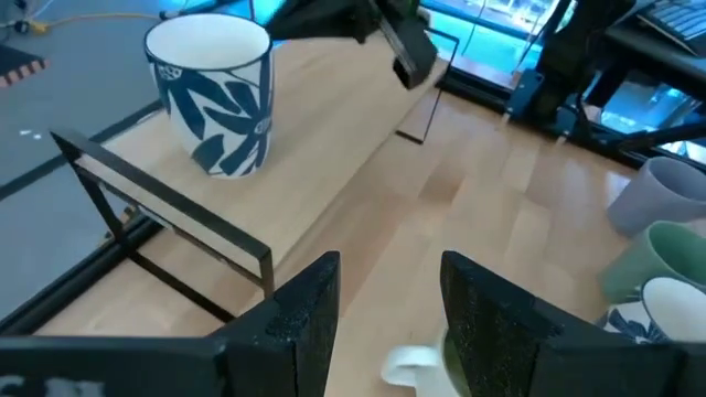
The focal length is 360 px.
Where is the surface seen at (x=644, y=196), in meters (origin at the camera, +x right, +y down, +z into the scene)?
(0.403, -0.008, 0.493)

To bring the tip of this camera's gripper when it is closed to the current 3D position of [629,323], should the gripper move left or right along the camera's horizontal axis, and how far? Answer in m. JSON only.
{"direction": "right", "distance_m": 0.252}

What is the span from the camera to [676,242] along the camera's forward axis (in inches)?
16.75

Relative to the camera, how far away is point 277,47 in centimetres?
46.2

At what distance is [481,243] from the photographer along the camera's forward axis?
0.490 m

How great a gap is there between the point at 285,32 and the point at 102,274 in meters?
0.321

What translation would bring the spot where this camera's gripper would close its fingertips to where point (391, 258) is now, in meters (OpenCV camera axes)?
(0.034, 0.052, 0.344)

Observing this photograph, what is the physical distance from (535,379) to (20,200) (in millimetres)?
1915

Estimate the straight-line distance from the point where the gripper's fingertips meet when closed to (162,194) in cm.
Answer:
19.9

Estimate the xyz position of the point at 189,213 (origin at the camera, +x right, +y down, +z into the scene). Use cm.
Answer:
(-11.1, 0.7, 23.7)

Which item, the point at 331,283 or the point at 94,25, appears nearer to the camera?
the point at 331,283

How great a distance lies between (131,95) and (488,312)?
2289mm

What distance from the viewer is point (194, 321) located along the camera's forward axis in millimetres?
369

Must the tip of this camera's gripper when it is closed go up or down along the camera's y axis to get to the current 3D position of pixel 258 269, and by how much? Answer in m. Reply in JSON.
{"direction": "down", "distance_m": 0.028}

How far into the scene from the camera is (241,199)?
0.960 ft

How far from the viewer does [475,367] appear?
80 millimetres

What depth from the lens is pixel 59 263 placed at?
126.0 cm

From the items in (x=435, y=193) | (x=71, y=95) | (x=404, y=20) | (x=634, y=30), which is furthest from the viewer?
(x=71, y=95)

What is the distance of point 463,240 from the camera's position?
487 millimetres

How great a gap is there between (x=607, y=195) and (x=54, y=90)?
241.1 centimetres

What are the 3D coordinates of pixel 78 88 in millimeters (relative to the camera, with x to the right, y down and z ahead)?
(-1474, -603, 1875)

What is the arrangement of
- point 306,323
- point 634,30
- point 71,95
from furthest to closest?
point 71,95 > point 634,30 > point 306,323

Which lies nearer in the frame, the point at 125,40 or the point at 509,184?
the point at 509,184

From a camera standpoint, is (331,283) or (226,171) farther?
(226,171)

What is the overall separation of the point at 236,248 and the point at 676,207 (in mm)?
551

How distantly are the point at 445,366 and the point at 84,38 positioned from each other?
2811 mm

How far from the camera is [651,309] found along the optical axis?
32.6cm
